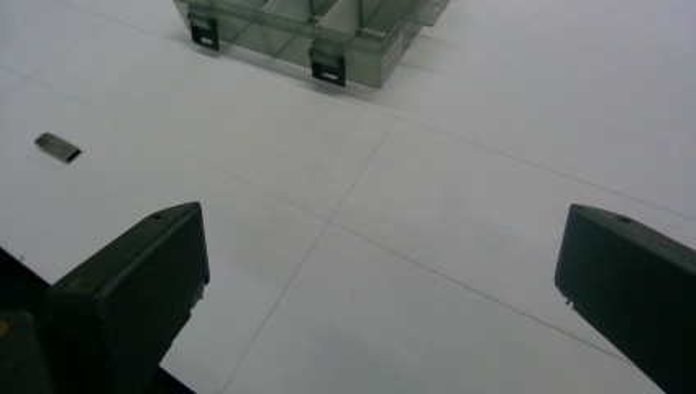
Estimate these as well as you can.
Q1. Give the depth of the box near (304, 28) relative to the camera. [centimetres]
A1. 24.5 cm.

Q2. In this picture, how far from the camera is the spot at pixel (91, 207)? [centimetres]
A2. 23.1 cm.

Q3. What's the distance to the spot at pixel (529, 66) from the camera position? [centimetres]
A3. 27.1 cm.

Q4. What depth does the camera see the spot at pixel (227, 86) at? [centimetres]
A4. 28.1 cm.

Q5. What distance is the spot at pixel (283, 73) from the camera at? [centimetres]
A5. 28.3 cm.

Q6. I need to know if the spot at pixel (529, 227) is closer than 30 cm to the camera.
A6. Yes.

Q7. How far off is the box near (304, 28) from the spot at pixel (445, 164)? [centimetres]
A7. 13.4 cm.

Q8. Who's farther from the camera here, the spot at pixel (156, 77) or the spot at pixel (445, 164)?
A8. The spot at pixel (156, 77).

